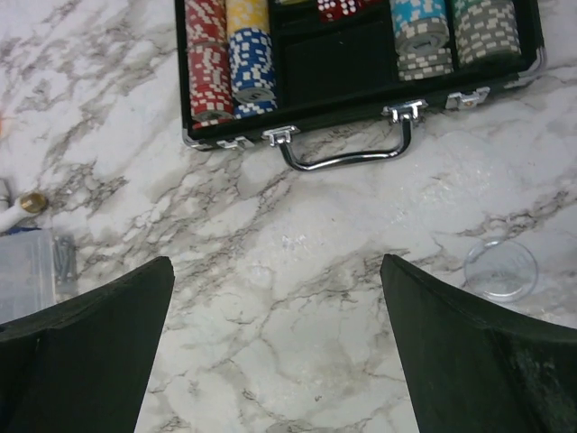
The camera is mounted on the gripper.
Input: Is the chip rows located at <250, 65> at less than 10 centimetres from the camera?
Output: No
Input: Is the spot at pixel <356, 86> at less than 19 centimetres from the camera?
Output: No
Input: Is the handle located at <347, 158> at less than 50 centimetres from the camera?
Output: Yes
